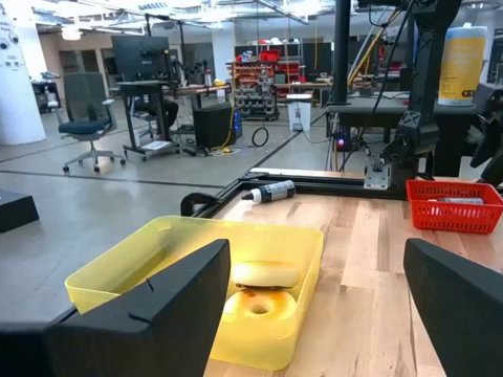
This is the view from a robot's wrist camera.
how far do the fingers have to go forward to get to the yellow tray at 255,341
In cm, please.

14.9

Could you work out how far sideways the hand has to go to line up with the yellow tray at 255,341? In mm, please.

42 to the left

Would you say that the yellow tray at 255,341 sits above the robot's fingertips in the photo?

no

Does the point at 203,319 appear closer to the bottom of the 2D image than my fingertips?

yes

